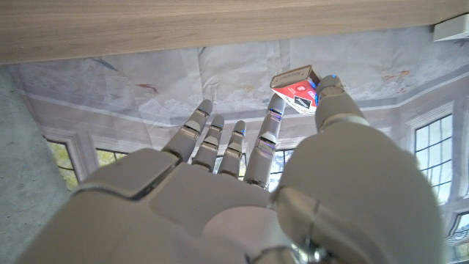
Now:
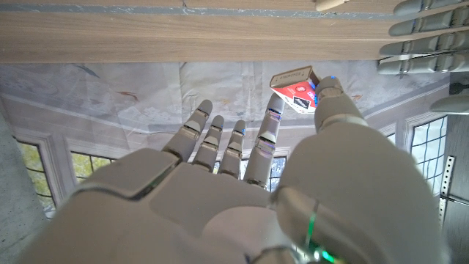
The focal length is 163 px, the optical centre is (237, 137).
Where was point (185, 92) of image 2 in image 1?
[205, 81]
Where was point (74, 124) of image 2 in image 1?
[97, 121]
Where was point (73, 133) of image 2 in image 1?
[97, 130]
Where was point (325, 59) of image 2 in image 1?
[366, 29]
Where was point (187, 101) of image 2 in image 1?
[208, 90]
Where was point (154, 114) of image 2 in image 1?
[174, 106]
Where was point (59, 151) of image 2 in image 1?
[85, 148]
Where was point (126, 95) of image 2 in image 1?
[145, 88]
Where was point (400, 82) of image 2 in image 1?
[460, 51]
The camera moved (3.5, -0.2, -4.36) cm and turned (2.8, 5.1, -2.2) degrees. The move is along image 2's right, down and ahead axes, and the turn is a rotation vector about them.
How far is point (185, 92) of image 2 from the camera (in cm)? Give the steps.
In image 1: (205, 81)
Lens distortion: small
With the camera's turn undone = (205, 81) rotated by (-2.8, -5.1, 2.2) degrees = (192, 87)
Disparity in x = 192 − 185 = 7 px, too small to triangulate
Estimated depth ≈ 51.0 cm
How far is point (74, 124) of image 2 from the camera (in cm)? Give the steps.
In image 1: (97, 121)
Lens distortion: small
With the camera's turn undone = (97, 121) rotated by (-2.8, -5.1, 2.2) degrees = (71, 122)
Disparity in x = 71 − 74 = -3 px, too small to triangulate
Estimated depth ≈ 47.4 cm
